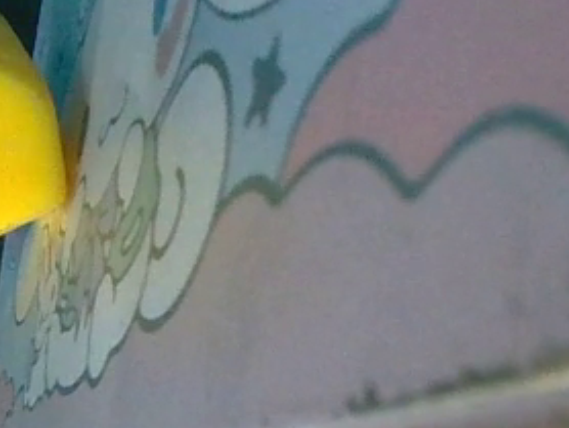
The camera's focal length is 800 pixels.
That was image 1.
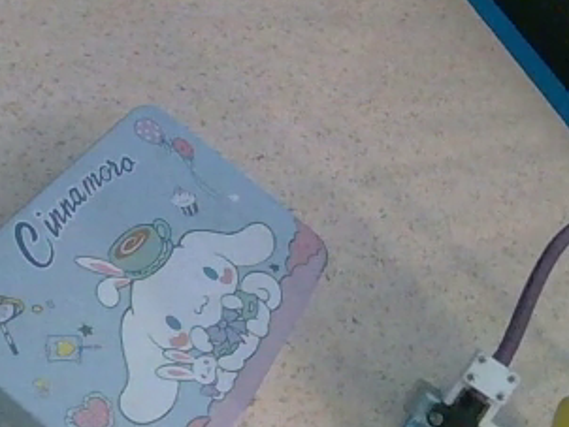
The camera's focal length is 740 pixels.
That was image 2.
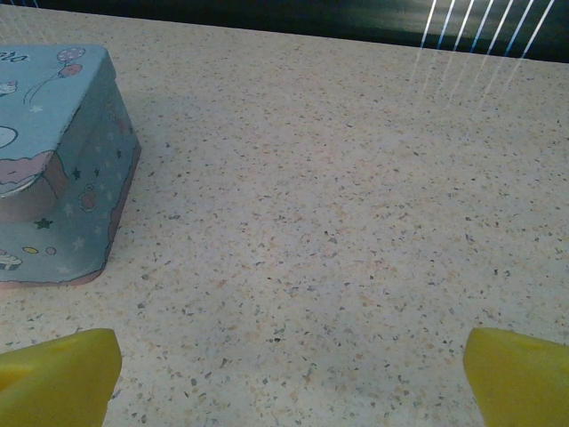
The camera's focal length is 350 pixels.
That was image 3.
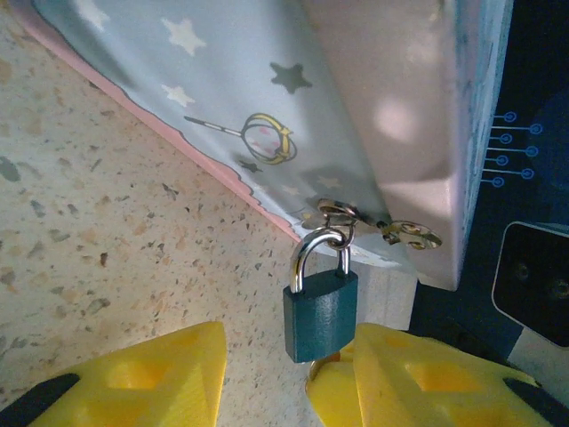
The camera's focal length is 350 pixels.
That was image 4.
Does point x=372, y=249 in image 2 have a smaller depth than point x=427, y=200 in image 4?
no
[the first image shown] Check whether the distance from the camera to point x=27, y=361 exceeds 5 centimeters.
yes
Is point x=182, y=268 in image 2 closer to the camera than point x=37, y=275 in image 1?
no
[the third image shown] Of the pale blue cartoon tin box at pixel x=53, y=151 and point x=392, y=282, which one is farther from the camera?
point x=392, y=282
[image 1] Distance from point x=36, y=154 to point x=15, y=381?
about 3.8 centimeters
